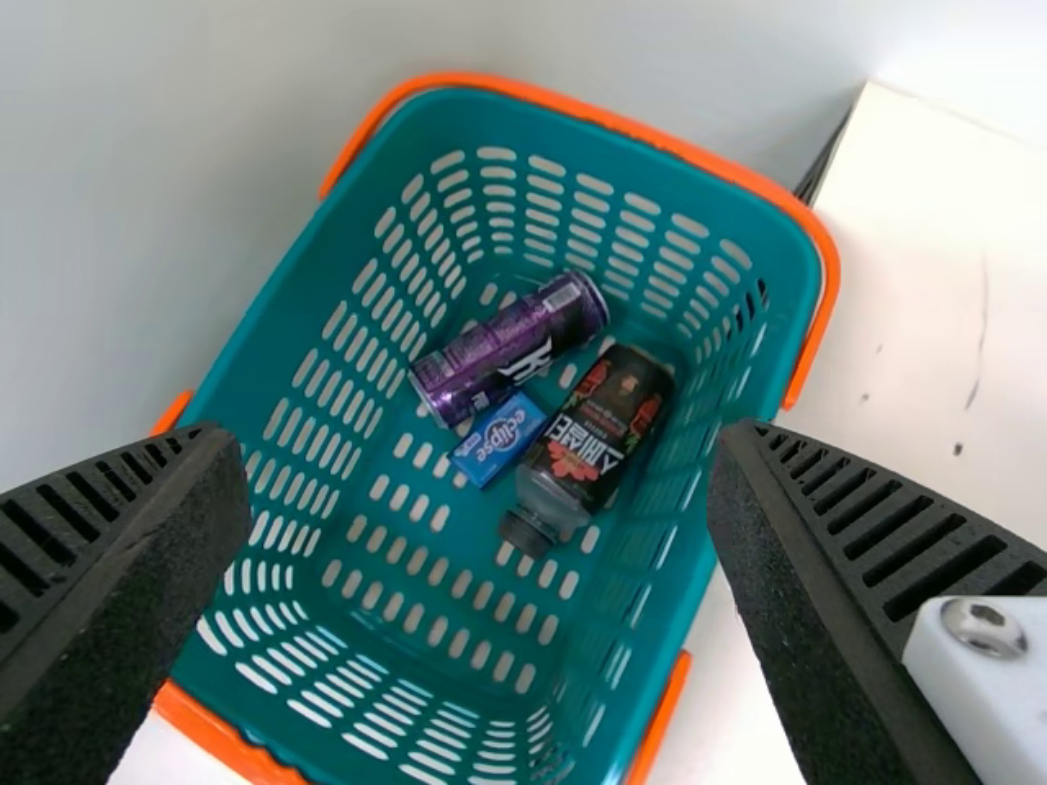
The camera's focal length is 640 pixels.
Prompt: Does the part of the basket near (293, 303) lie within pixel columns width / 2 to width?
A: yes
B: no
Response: B

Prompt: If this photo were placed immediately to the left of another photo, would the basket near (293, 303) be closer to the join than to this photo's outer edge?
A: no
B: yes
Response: A

